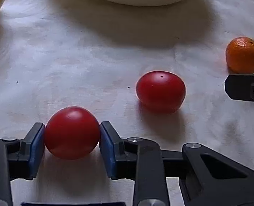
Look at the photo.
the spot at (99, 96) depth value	19.2 cm
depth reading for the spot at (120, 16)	24.9 cm
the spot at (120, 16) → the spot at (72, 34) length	5.5 cm
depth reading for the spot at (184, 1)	28.8 cm
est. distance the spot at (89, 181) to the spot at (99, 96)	6.4 cm
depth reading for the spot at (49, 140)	14.0 cm
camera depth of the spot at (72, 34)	22.1 cm
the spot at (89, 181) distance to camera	15.5 cm
